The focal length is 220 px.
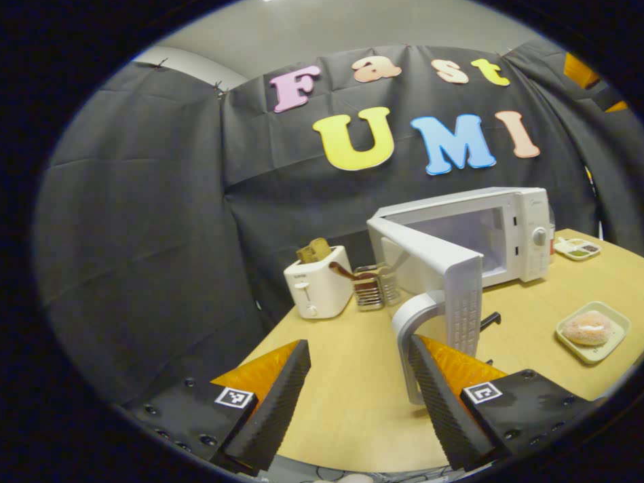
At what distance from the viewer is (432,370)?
0.083m

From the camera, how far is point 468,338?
0.116 m

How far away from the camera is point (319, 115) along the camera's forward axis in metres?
0.891

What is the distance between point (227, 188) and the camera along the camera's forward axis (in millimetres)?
978

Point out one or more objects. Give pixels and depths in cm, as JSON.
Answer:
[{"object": "toaster", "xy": [317, 288], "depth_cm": 54.8}, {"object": "door handle", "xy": [403, 324], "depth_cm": 13.5}, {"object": "metal rack", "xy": [374, 285], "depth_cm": 54.6}]

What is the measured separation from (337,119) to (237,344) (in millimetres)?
1236

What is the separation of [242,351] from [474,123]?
5.353 ft

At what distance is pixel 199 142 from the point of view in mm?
838

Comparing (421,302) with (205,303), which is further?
(205,303)

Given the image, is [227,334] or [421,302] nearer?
[421,302]

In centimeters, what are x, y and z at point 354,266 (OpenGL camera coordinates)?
(13.8, -12.4, -91.6)

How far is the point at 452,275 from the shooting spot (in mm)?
111

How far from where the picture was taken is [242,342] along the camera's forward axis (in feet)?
2.741

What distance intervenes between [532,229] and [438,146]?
643mm

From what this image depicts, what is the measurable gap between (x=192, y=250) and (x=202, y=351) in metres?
0.462

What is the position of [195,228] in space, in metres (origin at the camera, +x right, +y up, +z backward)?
(-0.530, 0.062, -0.796)

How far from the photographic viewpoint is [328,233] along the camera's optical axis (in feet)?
3.012

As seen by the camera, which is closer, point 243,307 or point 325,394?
point 325,394
